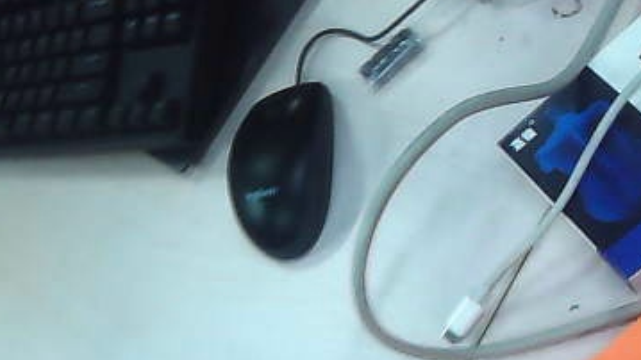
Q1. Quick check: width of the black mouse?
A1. 6 cm

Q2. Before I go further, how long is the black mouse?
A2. 10 cm

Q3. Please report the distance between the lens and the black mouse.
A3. 45 cm

